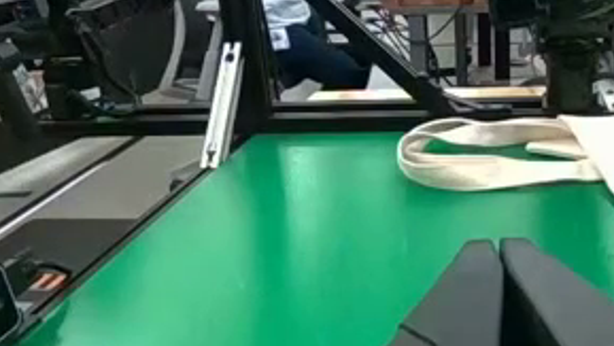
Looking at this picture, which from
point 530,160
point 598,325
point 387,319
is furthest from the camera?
point 530,160

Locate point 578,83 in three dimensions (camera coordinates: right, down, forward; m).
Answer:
(0.294, -0.096, 0.707)

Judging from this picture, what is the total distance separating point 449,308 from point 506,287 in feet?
0.035

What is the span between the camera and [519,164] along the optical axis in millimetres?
621

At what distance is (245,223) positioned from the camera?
0.599m

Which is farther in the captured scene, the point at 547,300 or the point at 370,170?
the point at 370,170

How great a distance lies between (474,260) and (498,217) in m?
0.469

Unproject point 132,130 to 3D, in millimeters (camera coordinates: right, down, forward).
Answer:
(-211, -53, 901)

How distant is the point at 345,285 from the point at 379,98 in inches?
15.21

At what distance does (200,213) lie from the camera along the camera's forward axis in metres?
0.631

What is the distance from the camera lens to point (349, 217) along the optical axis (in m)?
0.580

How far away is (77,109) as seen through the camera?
0.906 meters

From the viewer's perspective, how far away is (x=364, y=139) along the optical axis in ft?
2.523

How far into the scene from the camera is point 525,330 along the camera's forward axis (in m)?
0.079

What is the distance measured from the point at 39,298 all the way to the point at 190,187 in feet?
0.681

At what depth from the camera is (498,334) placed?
0.071 meters

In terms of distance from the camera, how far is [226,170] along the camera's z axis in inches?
28.58

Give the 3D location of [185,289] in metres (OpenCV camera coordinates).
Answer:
(-0.082, 0.082, 0.505)

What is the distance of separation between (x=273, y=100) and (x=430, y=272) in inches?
15.93

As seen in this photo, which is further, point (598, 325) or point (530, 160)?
point (530, 160)

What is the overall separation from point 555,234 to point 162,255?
30.5 cm

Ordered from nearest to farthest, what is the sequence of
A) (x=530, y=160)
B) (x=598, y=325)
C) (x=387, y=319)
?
(x=598, y=325) < (x=387, y=319) < (x=530, y=160)
